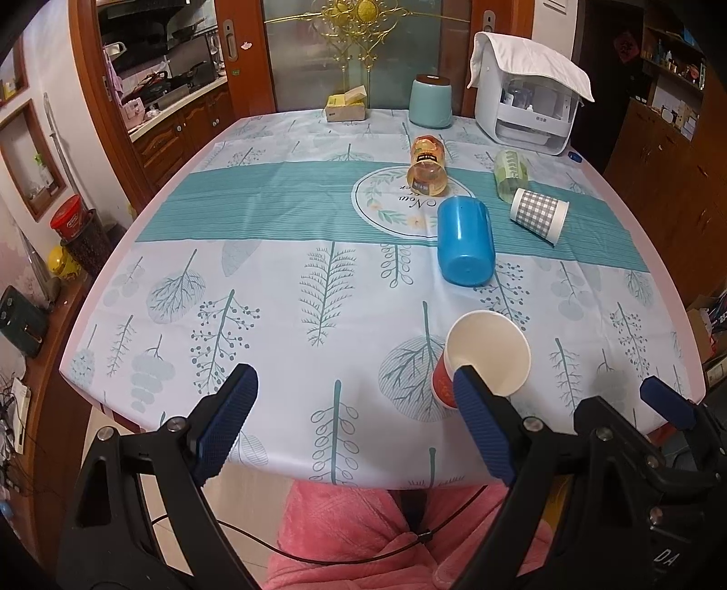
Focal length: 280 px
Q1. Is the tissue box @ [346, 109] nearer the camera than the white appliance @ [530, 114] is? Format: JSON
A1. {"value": false}

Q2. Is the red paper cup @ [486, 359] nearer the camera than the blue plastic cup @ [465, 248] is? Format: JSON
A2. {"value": true}

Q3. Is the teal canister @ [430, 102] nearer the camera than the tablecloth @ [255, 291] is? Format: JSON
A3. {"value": false}

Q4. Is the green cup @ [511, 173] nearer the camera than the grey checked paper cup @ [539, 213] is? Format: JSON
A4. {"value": false}

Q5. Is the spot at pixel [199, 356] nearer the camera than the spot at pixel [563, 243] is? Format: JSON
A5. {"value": true}

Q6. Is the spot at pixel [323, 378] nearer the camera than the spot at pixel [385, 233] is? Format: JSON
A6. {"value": true}

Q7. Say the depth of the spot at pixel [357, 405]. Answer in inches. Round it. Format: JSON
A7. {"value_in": 10}

